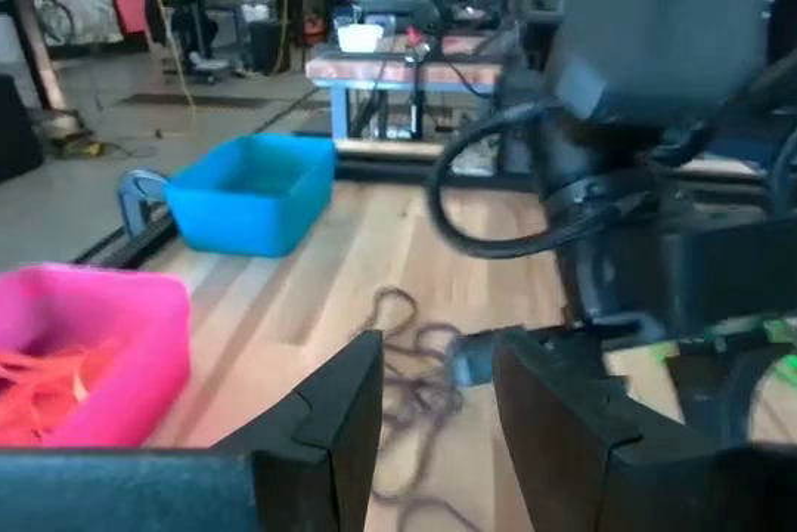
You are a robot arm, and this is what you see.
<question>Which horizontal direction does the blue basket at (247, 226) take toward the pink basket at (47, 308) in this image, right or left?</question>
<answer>left</answer>
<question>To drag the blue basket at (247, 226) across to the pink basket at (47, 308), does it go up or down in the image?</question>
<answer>down</answer>
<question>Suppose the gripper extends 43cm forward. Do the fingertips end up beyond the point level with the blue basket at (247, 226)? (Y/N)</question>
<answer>Y</answer>
